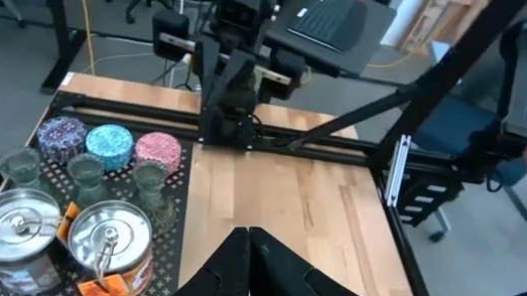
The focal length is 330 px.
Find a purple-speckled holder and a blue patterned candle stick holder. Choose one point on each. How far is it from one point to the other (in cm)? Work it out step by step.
Purple-speckled holder: pixel (61, 134), depth ≈ 43.8 cm
Blue patterned candle stick holder: pixel (108, 142), depth ≈ 44.5 cm
Gap in the image plane ≈ 6.2 cm
Depth gap = 44.5 − 43.8 = 0.7 cm
Straight-line distance = √(gap in the image plane² + depth gap²) = √(6.2² + 0.7²) = 6.2 cm
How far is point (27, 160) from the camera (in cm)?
34.6
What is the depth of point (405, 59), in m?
3.18
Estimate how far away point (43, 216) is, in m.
0.30
